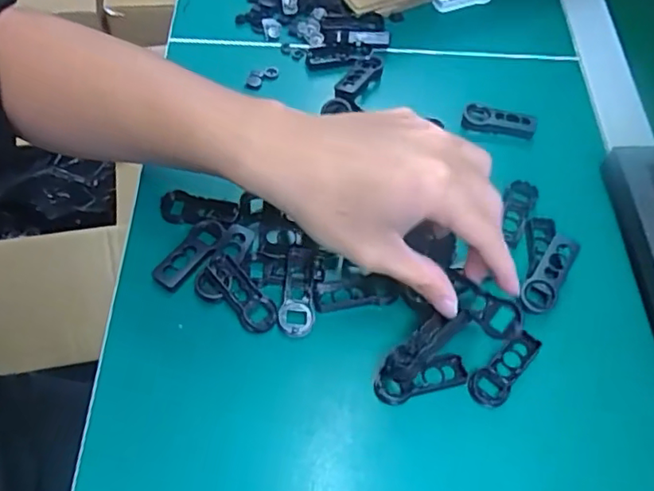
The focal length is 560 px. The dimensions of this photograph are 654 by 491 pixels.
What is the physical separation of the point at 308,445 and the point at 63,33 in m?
0.28

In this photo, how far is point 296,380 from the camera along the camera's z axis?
333 mm

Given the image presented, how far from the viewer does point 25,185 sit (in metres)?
1.05

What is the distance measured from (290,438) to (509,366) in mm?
139

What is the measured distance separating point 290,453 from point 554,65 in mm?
389

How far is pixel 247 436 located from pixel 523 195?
25.5cm

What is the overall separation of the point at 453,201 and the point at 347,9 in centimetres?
28.9

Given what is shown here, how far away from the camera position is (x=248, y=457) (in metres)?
0.30

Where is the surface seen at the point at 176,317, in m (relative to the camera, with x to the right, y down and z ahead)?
(-0.095, 0.046, 0.346)

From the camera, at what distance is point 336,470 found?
0.30 m

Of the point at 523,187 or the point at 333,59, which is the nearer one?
the point at 523,187

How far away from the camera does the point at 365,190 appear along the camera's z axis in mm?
281

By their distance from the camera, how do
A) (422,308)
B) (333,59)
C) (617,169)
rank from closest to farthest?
(422,308) → (617,169) → (333,59)

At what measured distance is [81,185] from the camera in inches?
41.10

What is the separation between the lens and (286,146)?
11.59 inches

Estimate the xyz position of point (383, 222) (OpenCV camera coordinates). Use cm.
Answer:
(2.8, -1.1, 28.8)

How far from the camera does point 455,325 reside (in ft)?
1.06

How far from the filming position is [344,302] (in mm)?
359

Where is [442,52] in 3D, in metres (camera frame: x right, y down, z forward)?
(0.097, -0.161, 0.498)

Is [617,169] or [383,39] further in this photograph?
[383,39]

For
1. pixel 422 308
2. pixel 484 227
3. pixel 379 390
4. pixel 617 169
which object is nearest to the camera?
pixel 484 227

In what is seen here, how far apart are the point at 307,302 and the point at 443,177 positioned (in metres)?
0.12

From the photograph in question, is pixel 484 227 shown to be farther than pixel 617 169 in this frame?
No
